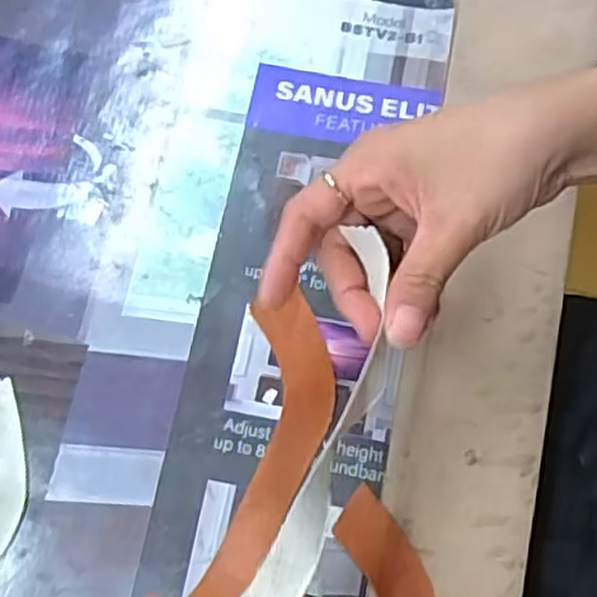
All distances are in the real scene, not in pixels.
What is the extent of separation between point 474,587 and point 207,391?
153mm

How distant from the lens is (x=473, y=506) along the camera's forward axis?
0.359 m

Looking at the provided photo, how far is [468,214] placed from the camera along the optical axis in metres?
0.295

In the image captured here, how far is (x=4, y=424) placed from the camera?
357mm

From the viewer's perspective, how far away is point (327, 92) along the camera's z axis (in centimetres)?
42.9

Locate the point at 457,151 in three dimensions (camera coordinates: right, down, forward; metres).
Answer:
(0.061, -0.056, 0.294)

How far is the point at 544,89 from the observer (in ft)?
0.981

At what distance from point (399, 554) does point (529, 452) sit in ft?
0.261

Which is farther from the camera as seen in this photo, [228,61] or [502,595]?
[228,61]

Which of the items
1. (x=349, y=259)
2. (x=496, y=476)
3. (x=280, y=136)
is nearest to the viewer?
(x=349, y=259)

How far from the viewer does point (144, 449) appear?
1.184 ft

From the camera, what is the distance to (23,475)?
352mm

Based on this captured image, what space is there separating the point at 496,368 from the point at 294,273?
128 mm

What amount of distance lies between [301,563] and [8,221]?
0.252 metres

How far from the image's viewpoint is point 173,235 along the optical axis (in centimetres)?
39.6

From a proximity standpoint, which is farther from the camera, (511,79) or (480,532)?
(511,79)

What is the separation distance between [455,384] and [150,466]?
155 mm

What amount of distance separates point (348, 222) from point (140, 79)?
17.8cm

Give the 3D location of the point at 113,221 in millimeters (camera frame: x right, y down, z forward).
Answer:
(-97, -40, 395)

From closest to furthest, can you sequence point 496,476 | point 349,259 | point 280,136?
point 349,259
point 496,476
point 280,136

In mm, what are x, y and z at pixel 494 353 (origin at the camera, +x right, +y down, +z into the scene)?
(98, 28, 386)

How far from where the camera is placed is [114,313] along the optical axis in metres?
0.380

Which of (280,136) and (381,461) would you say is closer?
(381,461)
